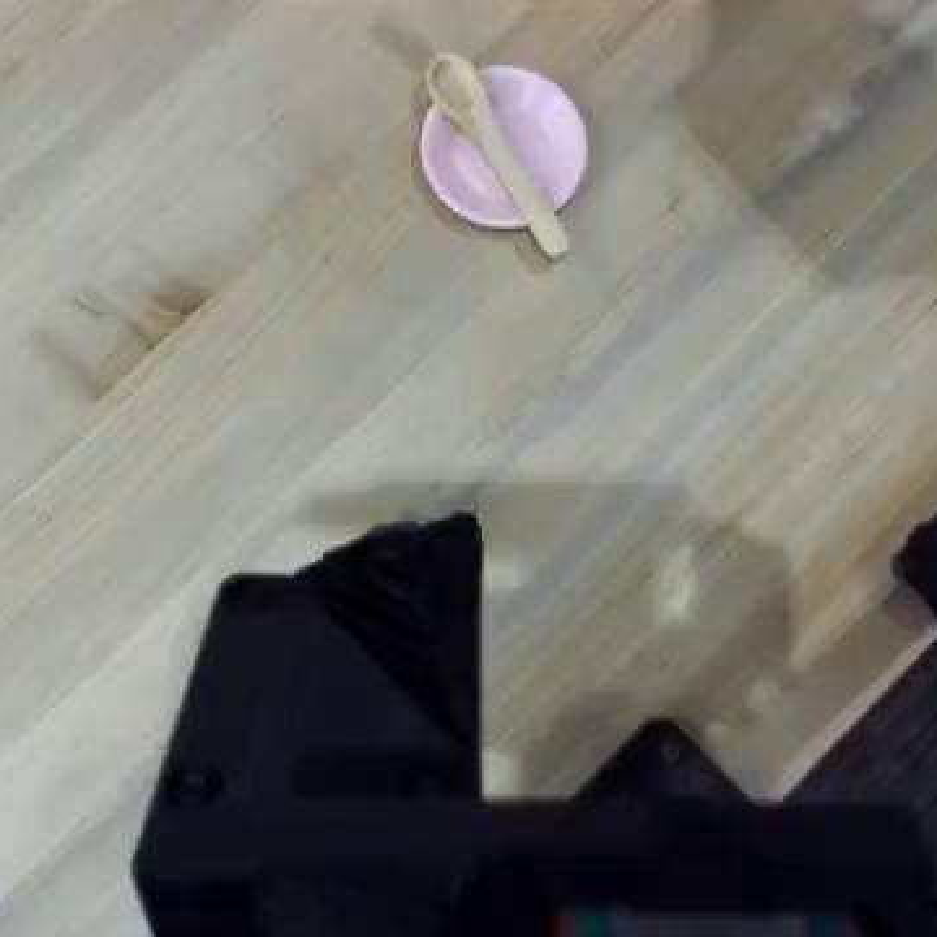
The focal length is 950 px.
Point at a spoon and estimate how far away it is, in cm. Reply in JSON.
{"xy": [448, 76], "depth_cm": 45.3}
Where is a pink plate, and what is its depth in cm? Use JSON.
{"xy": [540, 121], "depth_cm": 45.5}
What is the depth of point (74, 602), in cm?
43.4
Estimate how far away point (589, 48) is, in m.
0.47
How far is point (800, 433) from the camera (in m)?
0.46
